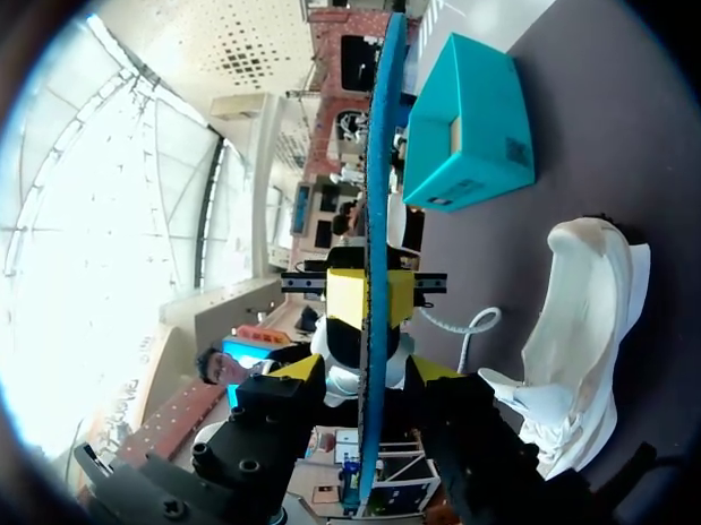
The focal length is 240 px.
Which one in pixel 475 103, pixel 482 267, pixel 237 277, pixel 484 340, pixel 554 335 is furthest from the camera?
pixel 237 277

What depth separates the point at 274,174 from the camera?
7.046 meters

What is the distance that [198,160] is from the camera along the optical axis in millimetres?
5863

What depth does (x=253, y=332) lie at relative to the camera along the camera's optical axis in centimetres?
471.3

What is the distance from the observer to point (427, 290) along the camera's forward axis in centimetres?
19.1

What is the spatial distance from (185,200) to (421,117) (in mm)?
7348

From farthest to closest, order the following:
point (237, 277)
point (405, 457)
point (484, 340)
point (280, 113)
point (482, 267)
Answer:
1. point (237, 277)
2. point (280, 113)
3. point (405, 457)
4. point (482, 267)
5. point (484, 340)

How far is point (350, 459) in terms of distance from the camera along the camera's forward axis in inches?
62.16

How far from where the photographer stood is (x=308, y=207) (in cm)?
682.7

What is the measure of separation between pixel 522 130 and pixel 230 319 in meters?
7.313

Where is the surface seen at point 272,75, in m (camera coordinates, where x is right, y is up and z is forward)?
(-2.231, 5.121, 4.770)

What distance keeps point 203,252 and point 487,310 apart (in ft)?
25.687

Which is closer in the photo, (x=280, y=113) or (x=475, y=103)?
(x=475, y=103)

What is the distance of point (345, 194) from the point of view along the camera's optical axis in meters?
6.462

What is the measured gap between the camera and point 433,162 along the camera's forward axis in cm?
61.3

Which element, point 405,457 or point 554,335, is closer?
point 554,335

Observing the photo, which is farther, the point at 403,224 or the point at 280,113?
the point at 280,113

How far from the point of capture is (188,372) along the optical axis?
14.751 ft

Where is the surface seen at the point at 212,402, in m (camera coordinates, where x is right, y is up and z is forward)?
(-2.134, -2.075, 2.701)

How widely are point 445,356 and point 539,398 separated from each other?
47.8 centimetres

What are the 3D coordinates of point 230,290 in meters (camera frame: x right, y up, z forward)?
(-3.712, -0.827, 6.665)

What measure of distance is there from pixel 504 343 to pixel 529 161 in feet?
0.976

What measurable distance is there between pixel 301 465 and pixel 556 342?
305.5 cm
